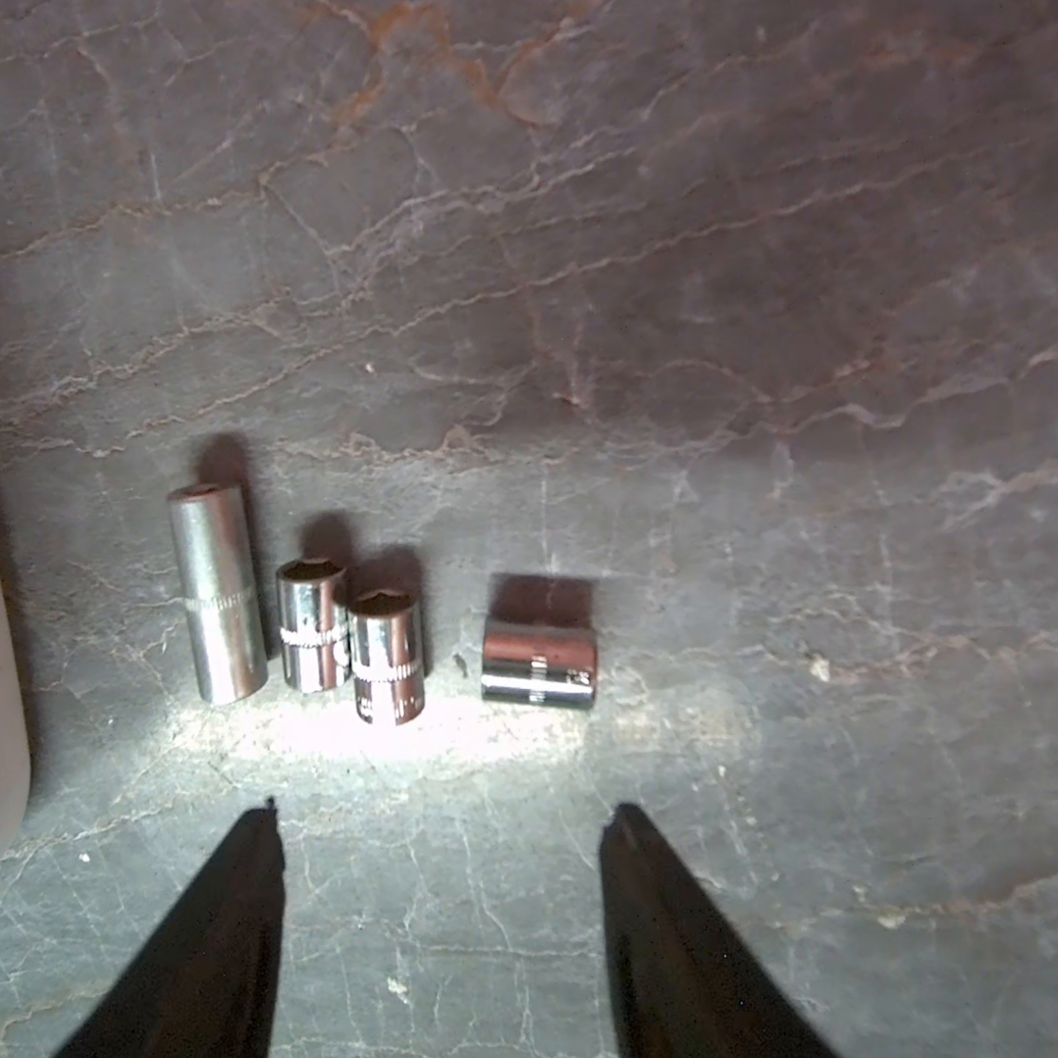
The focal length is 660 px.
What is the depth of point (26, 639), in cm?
18.1
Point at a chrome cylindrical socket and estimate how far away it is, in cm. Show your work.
Pixel: (205, 506)
Edge pixels: (202, 484), (237, 699)
Size in pixels = √((237 − 202)² + (699 − 484)²) = 218 px
Physical size ≈ 4.9 cm
Depth = focal length × physical size / size in pixels = 660 × 4.9 / 218 = 14.8 cm
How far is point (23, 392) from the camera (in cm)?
16.6
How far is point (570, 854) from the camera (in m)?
0.171
